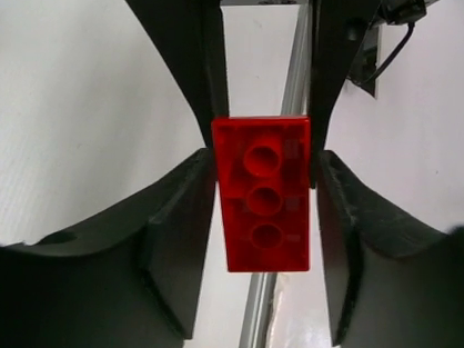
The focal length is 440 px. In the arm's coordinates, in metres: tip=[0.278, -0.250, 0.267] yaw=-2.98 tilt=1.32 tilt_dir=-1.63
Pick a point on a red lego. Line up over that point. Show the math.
Red lego: at (262, 155)
Where the gripper would land: (264, 159)
Error right in the image ≈ 0.000 m
Error up in the image ≈ 0.001 m
Image right, in the arm's axes = (cos(yaw), sin(yaw)) = (cos(-2.98), sin(-2.98)) = (-0.987, -0.161)
Image up, in the arm's axes = (-sin(yaw), cos(yaw)) = (0.161, -0.987)
Move = error right · image right + error up · image up = 0.000 · (-0.987, -0.161) + 0.001 · (0.161, -0.987) = (0.000, -0.001) m
Target = tip + move = (0.278, -0.250) + (0.000, -0.001) = (0.278, -0.251) m
Distance to move = √(0.000² + (-0.001)²) = 0.001 m
Lined up before the move (within 0.02 m)? 0.001 < 0.02, so yes
